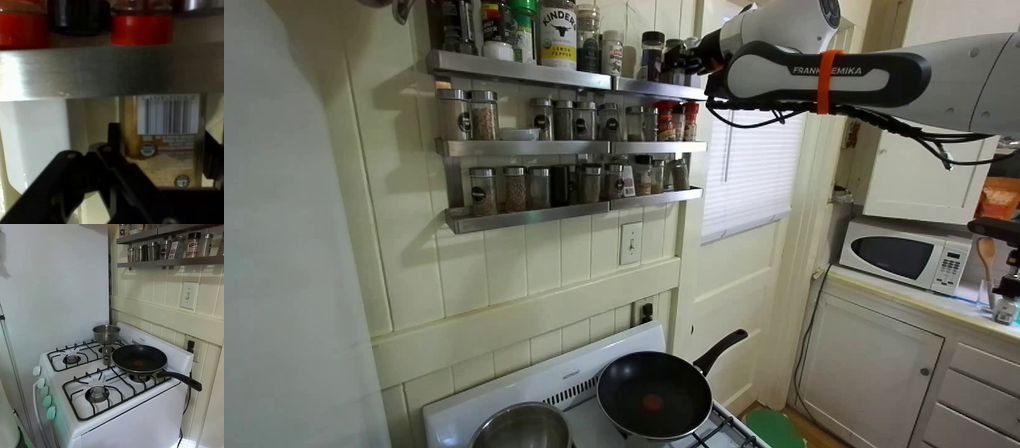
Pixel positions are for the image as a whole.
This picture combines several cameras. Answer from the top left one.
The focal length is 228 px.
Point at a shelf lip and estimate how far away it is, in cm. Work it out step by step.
Position in the image: (98, 72)
Edges: (121, 46), (123, 95)
Apparent size = sqrt((123 - 121)**2 + (95 - 46)**2) = 49 px
Physical size ~ 2.4 cm
Distance from the camera = focal length * physical size / apparent size = 228 * 2.4 / 49 = 11.2 cm
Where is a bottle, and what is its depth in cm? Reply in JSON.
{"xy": [165, 155], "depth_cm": 13.3}
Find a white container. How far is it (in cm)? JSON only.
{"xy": [36, 137], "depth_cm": 14.5}
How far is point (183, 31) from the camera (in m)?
0.191
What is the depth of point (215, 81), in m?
0.117
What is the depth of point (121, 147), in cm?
14.0
